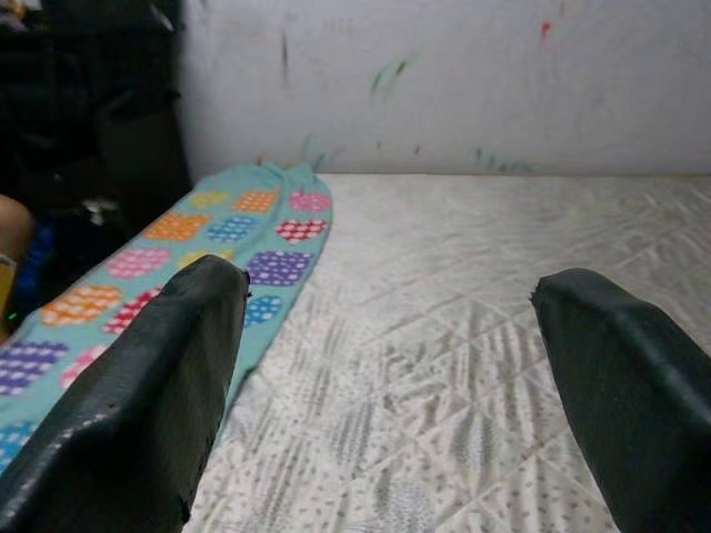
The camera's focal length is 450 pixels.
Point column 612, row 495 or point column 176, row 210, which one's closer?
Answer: In the depth comparison of point column 176, row 210 and point column 612, row 495, the closer one is point column 612, row 495.
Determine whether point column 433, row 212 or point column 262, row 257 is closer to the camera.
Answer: Of point column 262, row 257 and point column 433, row 212, the one nearer the lens is point column 262, row 257.
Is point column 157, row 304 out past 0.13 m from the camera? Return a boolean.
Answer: False
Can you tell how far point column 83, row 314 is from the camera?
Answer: In camera coordinates, point column 83, row 314 has a depth of 0.828 m.
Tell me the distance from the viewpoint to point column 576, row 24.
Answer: The camera is separated from point column 576, row 24 by 1.162 m.
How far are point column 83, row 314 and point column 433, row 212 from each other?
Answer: Point column 83, row 314 and point column 433, row 212 are 0.787 m apart.
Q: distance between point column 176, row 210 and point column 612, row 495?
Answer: Taking depth into account, point column 176, row 210 and point column 612, row 495 are 1.247 m apart.
